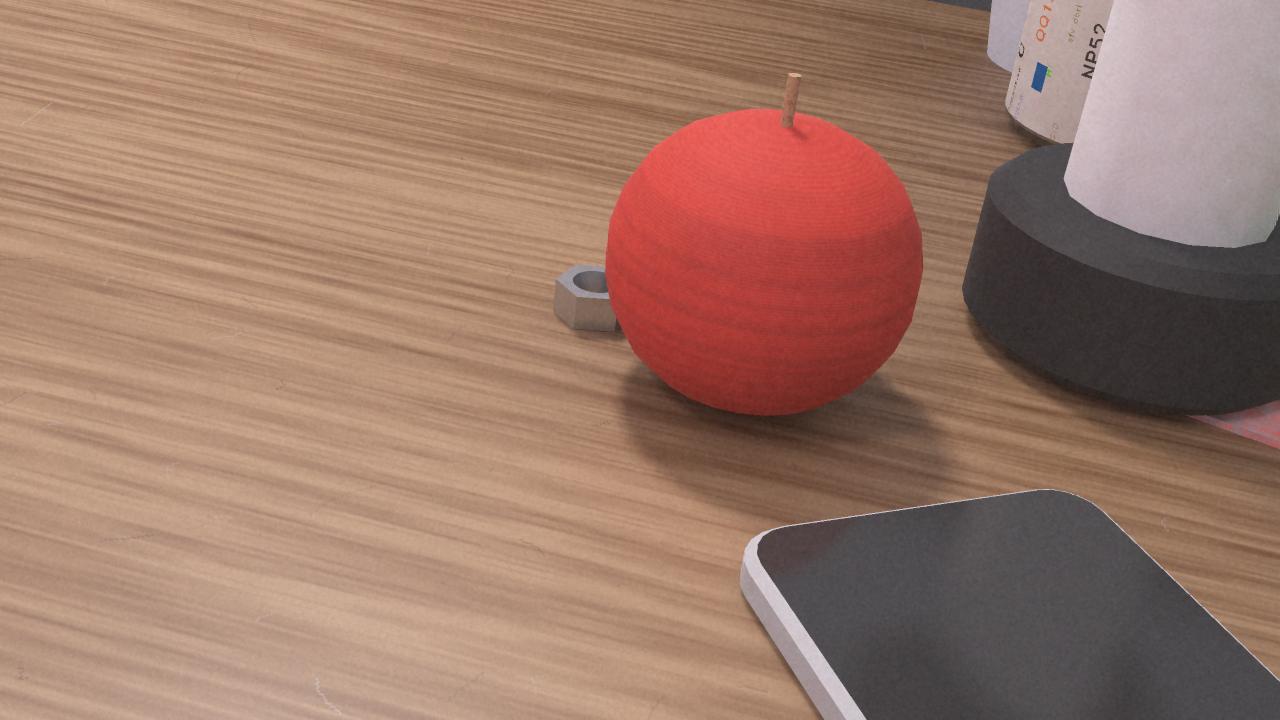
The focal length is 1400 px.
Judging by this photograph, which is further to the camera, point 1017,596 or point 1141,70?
point 1141,70

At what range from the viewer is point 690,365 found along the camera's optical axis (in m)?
0.269

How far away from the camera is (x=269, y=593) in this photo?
0.228 meters

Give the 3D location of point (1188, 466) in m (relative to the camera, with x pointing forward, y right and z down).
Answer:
(0.294, 0.115, 0.022)

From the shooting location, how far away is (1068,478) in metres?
0.285

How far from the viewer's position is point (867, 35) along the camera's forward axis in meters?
0.545

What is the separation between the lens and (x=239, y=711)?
205 millimetres

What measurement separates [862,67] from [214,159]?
0.795 ft

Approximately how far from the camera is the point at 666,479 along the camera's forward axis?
0.268 m

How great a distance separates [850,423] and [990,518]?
0.046 metres

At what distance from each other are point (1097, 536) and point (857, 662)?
0.207 ft

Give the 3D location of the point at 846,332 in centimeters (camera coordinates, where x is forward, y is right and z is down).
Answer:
(26.2, 3.9, -0.5)

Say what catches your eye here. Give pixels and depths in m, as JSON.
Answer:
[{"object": "nut", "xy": [585, 299], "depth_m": 0.311}]

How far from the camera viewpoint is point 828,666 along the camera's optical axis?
21.6 centimetres

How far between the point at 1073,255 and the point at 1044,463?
0.046 m

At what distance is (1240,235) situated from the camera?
30.3 centimetres

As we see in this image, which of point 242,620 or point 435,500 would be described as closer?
point 242,620

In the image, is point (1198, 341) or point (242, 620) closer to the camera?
point (242, 620)
